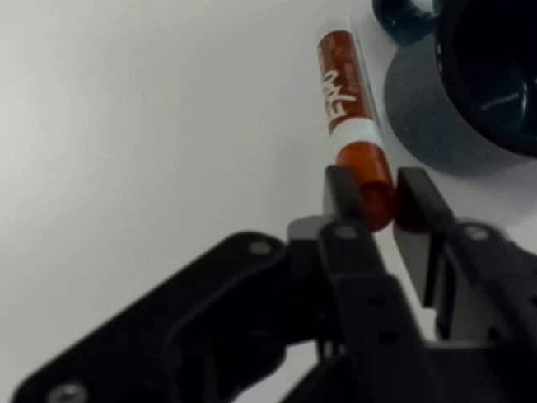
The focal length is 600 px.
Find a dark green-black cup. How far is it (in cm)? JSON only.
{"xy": [445, 114], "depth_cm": 29.3}
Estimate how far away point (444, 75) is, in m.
0.280
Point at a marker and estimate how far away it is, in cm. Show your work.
Location: (344, 77)
Edge pixels: (330, 137), (376, 124)
Size in pixels = sqrt((376 - 330)^2 + (137 - 124)^2) = 48 px
Actual size: about 1.6 cm
Depth = focal length * actual size / size in pixels = 600 * 1.6 / 48 = 20.0 cm
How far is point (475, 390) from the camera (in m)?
0.087
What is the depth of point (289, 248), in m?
0.131
